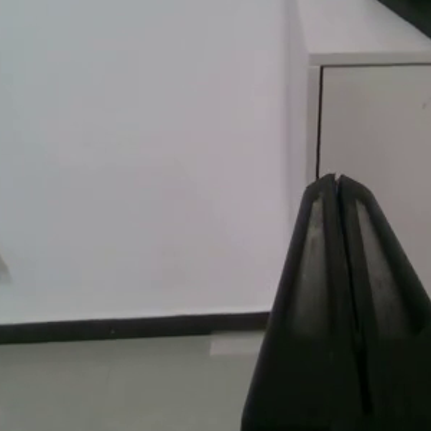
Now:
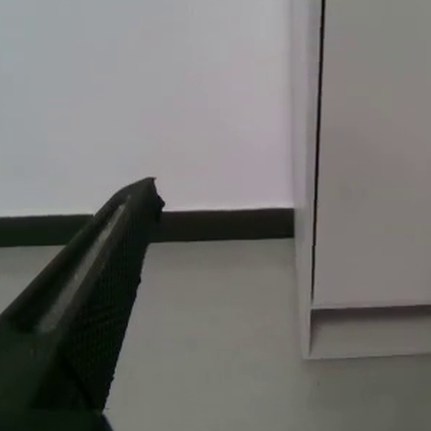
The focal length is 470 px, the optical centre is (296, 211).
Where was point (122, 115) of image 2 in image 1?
[148, 252]
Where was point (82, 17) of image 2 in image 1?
[118, 189]
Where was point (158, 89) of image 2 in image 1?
[179, 235]
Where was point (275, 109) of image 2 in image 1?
[275, 246]
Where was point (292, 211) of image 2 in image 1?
hidden
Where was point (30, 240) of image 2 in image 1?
[66, 337]
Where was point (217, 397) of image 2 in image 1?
out of view
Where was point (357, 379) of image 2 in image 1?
out of view
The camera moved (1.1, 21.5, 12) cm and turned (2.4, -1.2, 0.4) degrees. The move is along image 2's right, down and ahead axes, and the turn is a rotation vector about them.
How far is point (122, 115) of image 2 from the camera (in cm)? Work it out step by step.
Match in image 1: (148, 252)
Lens distortion: small
With the camera's turn undone = (148, 252) rotated by (-2.4, 1.2, -0.4) degrees = (158, 273)
Shift in y = 273 - 115 = 158 px
Pixels from centre = 273 - 211 = 62 px
Depth = (focal length × move down - pixels from centre × move ahead) / shift = (470 × 21.5 - 62 × 12) / 158 = (10105 - 744) / 158 = 9361 / 158 = 59.2 cm
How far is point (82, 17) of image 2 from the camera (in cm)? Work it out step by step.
Match in image 1: (118, 189)
Lens distortion: small
With the camera's turn undone = (118, 189) rotated by (-2.4, 1.2, -0.4) degrees = (129, 210)
Shift in y = 210 - 17 = 193 px
Pixels from centre = 210 - 211 = -1 px
Depth = (focal length × move down - pixels from centre × move ahead) / shift = (470 × 21.5 - (-1) × 12) / 193 = (10105 - (-12)) / 193 = 10117 / 193 = 52.4 cm
